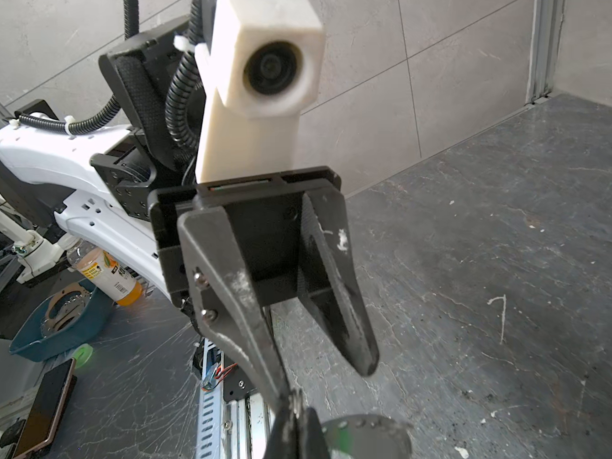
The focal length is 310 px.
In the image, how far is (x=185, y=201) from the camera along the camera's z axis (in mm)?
150

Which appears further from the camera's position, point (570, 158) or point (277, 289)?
point (570, 158)

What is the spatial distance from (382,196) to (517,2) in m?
0.44

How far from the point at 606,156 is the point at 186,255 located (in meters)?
0.66

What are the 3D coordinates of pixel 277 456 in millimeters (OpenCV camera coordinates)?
(-7, 50, 69)

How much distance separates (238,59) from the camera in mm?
97

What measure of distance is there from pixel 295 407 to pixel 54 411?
2.280ft

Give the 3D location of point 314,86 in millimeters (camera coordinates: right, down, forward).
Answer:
(3, -48, 113)

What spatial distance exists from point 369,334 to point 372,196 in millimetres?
575

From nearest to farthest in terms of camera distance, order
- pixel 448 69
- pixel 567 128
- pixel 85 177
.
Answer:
pixel 85 177, pixel 567 128, pixel 448 69

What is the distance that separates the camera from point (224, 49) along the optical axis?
0.323 ft

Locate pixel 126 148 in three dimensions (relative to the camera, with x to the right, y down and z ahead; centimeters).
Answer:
(-16.0, -6.6, 27.3)

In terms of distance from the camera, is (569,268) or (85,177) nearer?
(85,177)

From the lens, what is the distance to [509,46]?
0.68 metres

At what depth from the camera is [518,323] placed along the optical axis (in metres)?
0.38

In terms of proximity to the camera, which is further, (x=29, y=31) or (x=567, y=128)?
(x=567, y=128)

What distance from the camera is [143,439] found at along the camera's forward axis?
1.498 feet

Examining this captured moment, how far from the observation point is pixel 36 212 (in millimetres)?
376

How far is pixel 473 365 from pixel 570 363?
0.305ft

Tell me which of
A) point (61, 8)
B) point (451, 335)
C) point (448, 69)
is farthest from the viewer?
point (448, 69)

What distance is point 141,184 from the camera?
24.0 cm

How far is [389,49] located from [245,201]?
62.2 cm

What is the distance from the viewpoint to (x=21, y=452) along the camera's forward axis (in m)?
0.49
